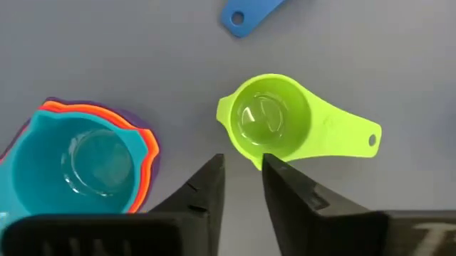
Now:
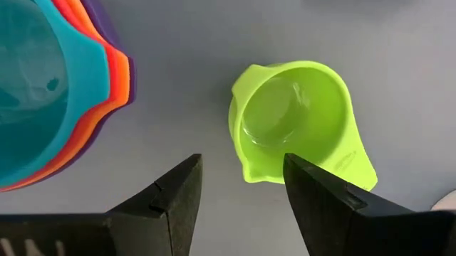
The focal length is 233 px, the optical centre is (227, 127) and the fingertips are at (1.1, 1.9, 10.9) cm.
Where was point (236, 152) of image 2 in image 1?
[243, 154]
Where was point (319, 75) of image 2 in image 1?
[270, 80]
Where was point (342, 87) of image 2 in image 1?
[290, 81]
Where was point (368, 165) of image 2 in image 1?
[359, 119]
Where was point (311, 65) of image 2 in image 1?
[255, 79]
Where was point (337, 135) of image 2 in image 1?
[309, 114]
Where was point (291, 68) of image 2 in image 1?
[245, 89]
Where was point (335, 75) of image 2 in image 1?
[279, 76]
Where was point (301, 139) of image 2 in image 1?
[290, 127]
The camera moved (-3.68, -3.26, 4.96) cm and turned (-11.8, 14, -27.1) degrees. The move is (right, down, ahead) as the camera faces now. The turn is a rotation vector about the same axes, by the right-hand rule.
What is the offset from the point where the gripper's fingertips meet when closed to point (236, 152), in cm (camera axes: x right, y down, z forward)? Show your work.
In image 1: (243, 154)
Lens distortion: small
Corrected for the turn = (243, 154) rotated by (11.8, -14, 27.1) degrees = (185, 98)
Disparity in y = 98 - 152 = -54 px
Pixels from centre = 98 - 127 = -29 px
Depth = (focal length × move down - pixels from centre × move ahead) / disparity = (233 × (-3.26) - (-29) × 4.96) / (-54) = (-759.58 - (-143.84)) / (-54) = -615.74 / (-54) = 11.4 cm
Right of the camera = (x - centre x) × depth / focal length = (236 - 227) × 11.4 / 233 = 0.4 cm
Down from the camera = (y - centre y) × depth / focal length = (152 - 127) × 11.4 / 233 = 1.2 cm
From the fingertips = (right, down, depth) - fingertips = (0.4, 1.2, 11.4) - (1.1, 1.9, 10.9) = (-0.7, -0.7, 0.5) cm
Between the fingers? maybe
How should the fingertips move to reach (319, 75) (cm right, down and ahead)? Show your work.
In image 1: (270, 80)
Lens distortion: small
Corrected for the turn = (270, 80) rotated by (11.8, -14, 27.1) degrees = (244, 44)
Disparity in x = 244 - 319 = -75 px
Pixels from centre = 244 - 227 = 17 px
Depth = (focal length × move right - pixels from centre × move ahead) / disparity = (233 × (-3.68) - 17 × 4.96) / (-75) = (-857.44 - 84.32) / (-75) = -941.76 / (-75) = 12.6 cm
Right of the camera = (x - centre x) × depth / focal length = (319 - 227) × 12.6 / 233 = 5.0 cm
Down from the camera = (y - centre y) × depth / focal length = (75 - 127) × 12.6 / 233 = -2.8 cm
From the fingertips = (right, down, depth) - fingertips = (5.0, -2.8, 12.6) - (1.1, 1.9, 10.9) = (3.9, -4.7, 1.7) cm
Between the fingers? no
